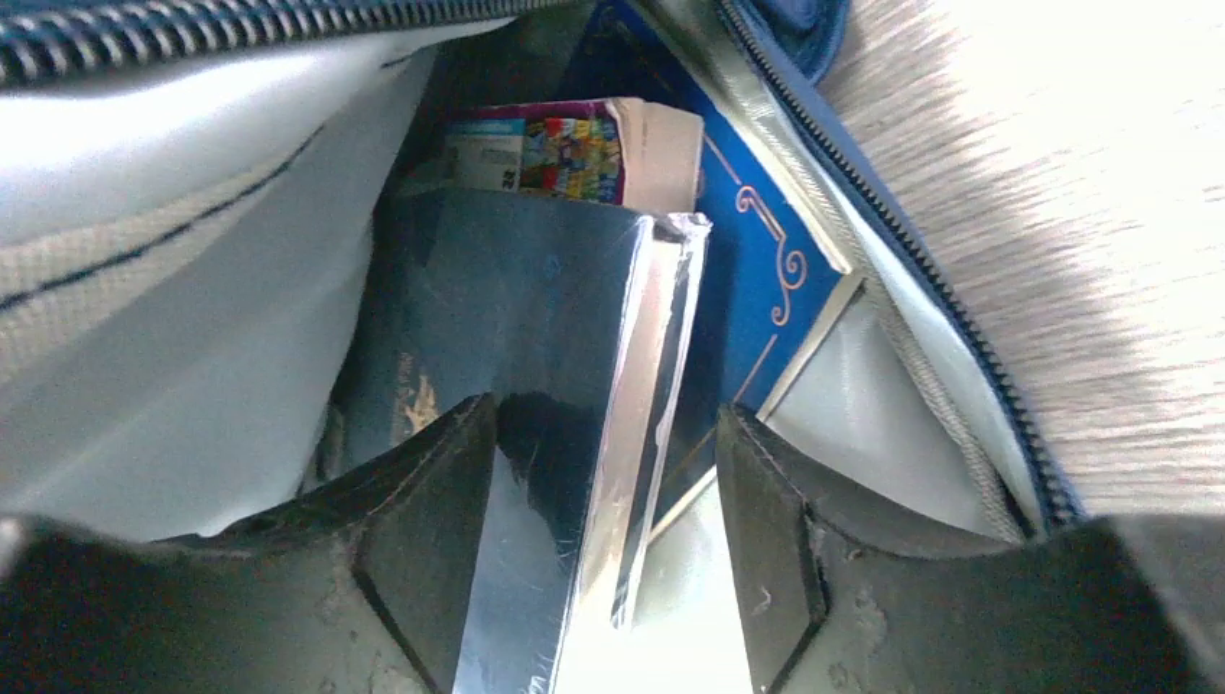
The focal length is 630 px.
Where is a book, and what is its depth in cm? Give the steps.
Position in the image: (601, 151)
Endpoints: (566, 196), (578, 102)
Span in pixels = √((578 − 566)² + (196 − 102)²) = 95 px
True span ≈ 2.1 cm
Distance from the camera = focal length × true span ÷ span in pixels = 630 × 2.1 ÷ 95 = 13.9 cm
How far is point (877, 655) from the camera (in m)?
0.062
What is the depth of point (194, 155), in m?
0.075
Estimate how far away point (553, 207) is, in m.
0.136
